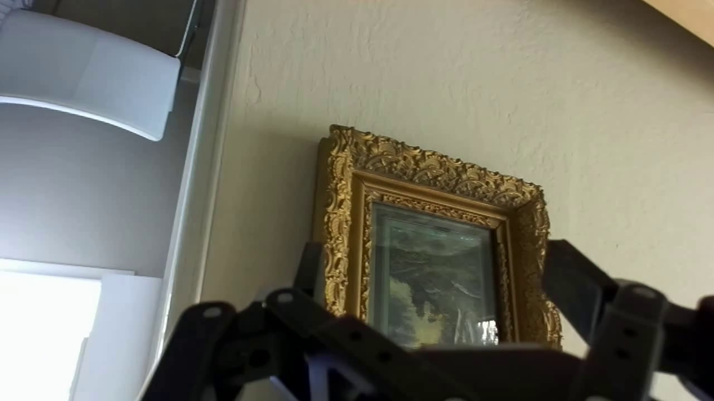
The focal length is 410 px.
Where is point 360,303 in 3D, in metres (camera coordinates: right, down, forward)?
(0.001, 0.095, 0.388)

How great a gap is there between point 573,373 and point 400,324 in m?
0.339

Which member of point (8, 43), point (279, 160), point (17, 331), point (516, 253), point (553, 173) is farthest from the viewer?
point (17, 331)

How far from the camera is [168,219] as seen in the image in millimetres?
1888

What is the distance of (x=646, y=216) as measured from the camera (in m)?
0.684

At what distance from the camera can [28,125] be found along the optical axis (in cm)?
174.0

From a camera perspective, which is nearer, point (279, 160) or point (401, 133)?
point (279, 160)

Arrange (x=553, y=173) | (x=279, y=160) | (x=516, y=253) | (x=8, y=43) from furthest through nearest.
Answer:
(x=8, y=43), (x=553, y=173), (x=516, y=253), (x=279, y=160)

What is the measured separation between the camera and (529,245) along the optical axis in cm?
49.3

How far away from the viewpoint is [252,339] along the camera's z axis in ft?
0.365

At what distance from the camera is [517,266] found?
0.490 meters

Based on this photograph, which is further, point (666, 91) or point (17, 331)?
point (17, 331)

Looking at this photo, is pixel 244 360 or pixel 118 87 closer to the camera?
pixel 244 360

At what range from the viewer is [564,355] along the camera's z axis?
9.5 cm

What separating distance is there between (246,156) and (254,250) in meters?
0.095

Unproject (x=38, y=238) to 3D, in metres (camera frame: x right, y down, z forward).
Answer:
(-1.310, 0.144, 1.674)

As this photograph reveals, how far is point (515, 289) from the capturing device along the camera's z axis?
480 mm

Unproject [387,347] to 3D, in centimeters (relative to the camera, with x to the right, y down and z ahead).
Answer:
(0.6, 3.1, 8.8)

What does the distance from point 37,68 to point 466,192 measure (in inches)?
48.50

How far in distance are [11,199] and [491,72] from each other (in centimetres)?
192.2

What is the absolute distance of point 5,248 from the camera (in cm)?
162.4

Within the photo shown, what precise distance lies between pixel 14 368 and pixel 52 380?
0.135 meters

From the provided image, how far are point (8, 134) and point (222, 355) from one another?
2.162 meters
